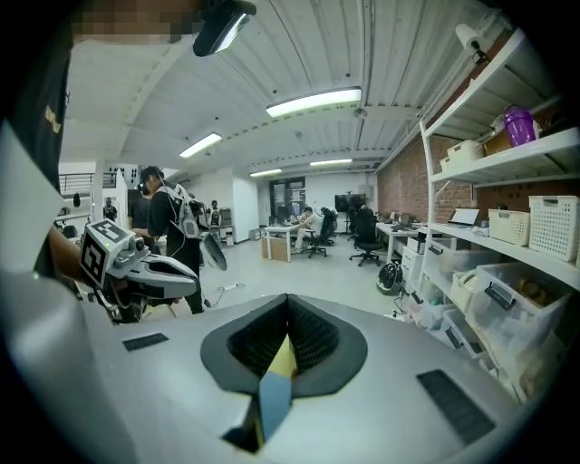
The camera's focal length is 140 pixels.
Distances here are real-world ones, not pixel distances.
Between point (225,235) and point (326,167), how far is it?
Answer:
The real-world distance between point (326,167) and point (225,235) is approximately 436 cm.
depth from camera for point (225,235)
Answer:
The camera sees point (225,235) at a depth of 434 cm.
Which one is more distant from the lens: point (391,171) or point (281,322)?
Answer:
As for point (391,171) and point (281,322), the farther away is point (391,171).
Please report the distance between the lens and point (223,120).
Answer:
The depth of point (223,120) is 199 cm.
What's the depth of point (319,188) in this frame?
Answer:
Looking through the camera, point (319,188) is about 512 cm away.
